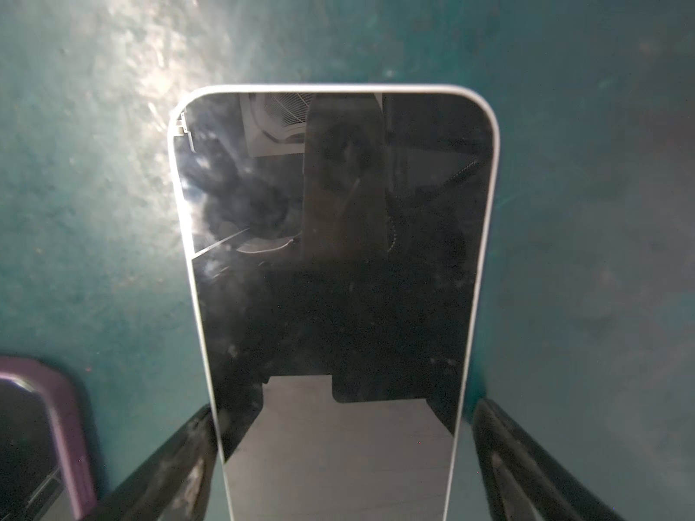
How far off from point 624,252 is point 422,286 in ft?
0.19

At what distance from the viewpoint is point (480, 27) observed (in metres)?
0.07

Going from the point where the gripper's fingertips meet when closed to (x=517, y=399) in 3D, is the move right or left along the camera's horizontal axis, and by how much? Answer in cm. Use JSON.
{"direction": "right", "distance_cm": 5.7}

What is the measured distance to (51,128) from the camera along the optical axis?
2.68 inches

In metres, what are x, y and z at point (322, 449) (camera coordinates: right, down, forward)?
(-0.008, 0.057, 0.096)

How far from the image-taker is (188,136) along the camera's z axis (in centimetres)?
6.8

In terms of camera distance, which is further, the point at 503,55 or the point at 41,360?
the point at 41,360

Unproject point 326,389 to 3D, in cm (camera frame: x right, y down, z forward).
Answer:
(-0.6, 3.6, 8.8)

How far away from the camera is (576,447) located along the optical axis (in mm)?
106

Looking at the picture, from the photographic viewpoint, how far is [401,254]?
0.08 metres

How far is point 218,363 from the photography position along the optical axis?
0.08 m

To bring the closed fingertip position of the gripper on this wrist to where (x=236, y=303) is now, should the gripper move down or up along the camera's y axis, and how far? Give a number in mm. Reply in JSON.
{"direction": "up", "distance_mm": 38}

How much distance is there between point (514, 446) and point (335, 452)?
2.08 inches

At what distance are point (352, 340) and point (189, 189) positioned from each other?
57mm

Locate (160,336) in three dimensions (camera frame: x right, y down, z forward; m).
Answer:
(-0.056, 0.021, 0.087)

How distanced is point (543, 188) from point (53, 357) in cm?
14.8

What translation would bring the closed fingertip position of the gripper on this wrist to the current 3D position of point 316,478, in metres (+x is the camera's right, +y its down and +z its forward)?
(-0.009, 0.020, 0.005)

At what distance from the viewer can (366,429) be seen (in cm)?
9.5

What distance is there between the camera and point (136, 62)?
0.211 ft

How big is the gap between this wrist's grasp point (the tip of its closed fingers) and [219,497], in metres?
0.06

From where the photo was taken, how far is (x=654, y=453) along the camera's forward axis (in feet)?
0.36

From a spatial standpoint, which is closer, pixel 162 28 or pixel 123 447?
pixel 162 28

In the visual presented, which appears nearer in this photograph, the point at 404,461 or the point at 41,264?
the point at 41,264

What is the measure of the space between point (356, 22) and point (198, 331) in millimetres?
86
